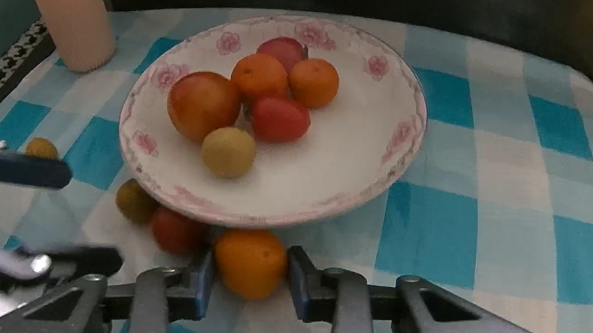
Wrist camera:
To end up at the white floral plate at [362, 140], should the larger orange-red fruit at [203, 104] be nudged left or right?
right
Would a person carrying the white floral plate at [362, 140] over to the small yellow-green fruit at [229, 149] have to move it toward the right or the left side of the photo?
left
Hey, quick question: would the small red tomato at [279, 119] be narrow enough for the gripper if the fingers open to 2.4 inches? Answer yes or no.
Yes
